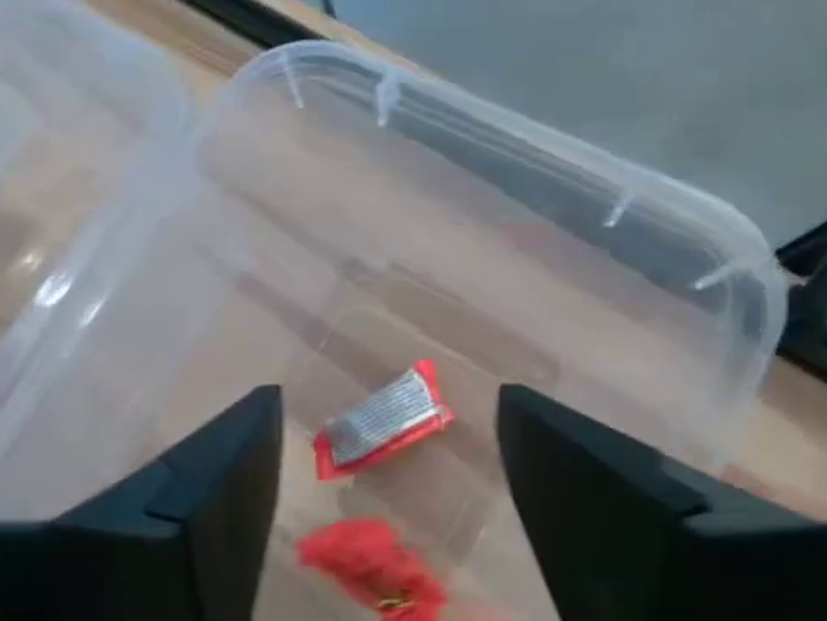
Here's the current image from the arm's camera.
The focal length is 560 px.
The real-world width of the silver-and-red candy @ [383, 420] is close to 32mm.
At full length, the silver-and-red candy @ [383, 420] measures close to 77mm.
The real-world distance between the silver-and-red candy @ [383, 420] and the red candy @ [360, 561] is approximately 73mm.
